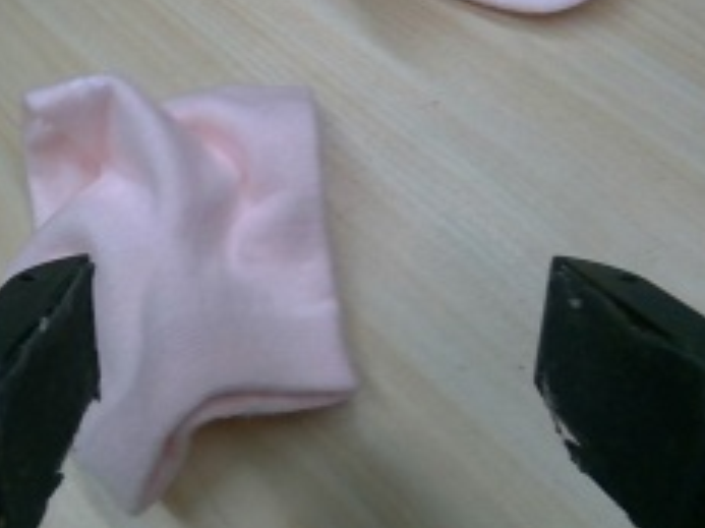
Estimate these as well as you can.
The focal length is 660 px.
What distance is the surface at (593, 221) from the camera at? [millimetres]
166 mm
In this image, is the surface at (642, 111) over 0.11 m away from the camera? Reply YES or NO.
YES
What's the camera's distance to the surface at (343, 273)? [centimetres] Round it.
16 cm
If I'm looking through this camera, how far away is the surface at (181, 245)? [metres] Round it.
0.15 m
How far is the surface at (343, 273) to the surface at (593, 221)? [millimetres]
60 mm
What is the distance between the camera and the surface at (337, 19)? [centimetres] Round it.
19 cm
